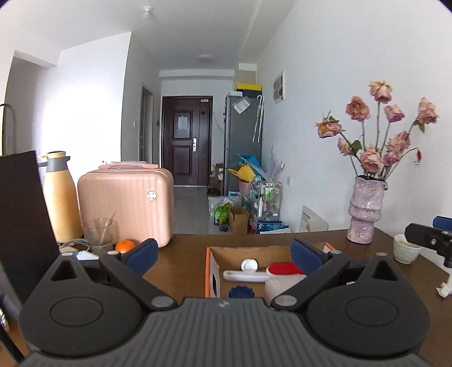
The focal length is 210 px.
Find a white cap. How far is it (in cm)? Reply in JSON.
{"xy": [249, 265], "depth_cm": 50.8}
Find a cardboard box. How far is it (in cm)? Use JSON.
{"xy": [249, 250], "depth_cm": 51.6}
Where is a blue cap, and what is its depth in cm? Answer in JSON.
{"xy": [240, 292], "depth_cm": 40.7}
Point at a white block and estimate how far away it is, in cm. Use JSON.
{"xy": [282, 285], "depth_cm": 39.7}
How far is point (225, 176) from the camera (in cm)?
328.1
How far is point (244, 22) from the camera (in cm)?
209.4
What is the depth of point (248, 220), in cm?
247.4
